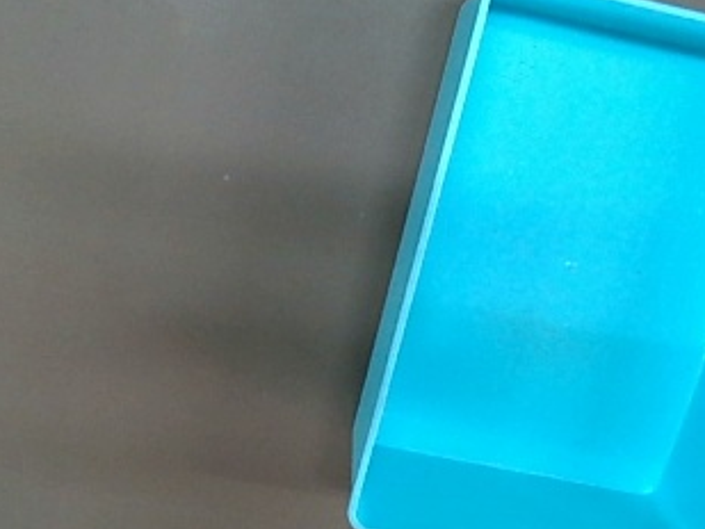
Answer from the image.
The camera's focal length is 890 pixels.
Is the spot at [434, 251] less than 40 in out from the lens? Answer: yes
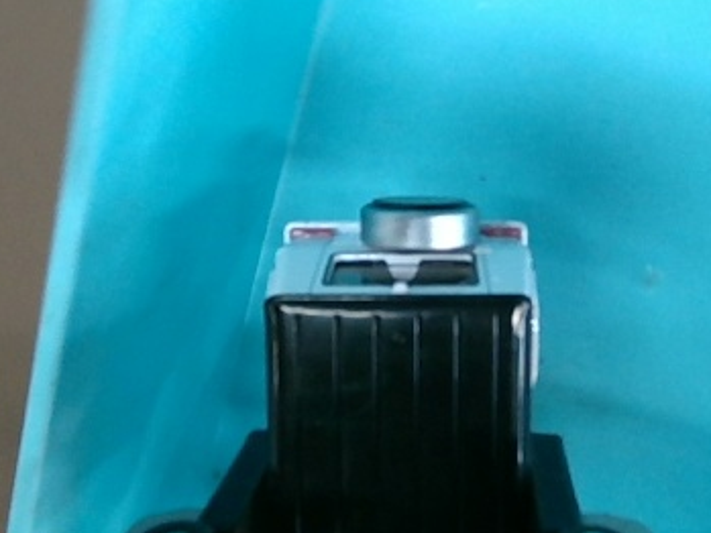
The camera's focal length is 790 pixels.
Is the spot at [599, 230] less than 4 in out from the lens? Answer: no
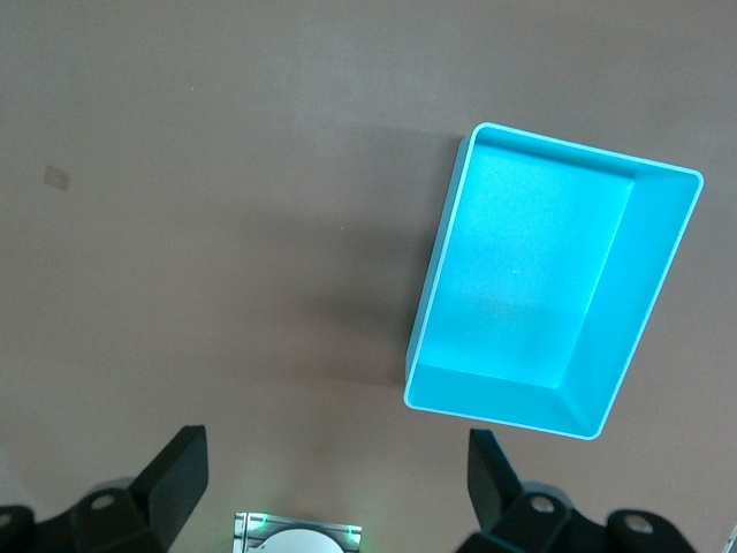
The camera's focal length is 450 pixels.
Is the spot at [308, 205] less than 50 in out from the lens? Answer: yes
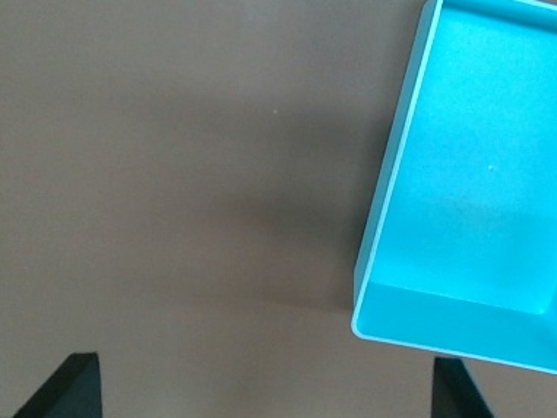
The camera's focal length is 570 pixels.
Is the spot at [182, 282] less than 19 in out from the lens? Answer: no
